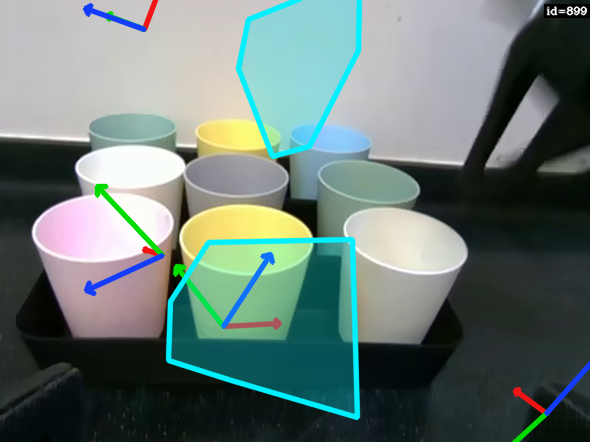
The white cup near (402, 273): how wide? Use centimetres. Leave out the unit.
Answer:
6.5
